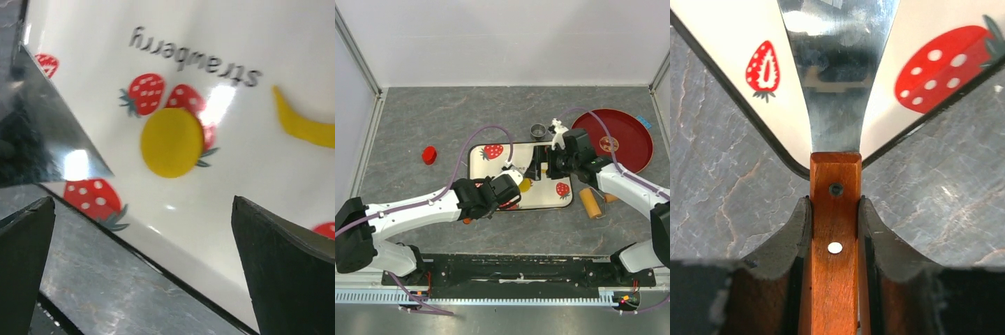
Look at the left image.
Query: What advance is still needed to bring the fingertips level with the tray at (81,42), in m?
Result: 0.178 m
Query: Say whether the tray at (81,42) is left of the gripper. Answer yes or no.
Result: yes
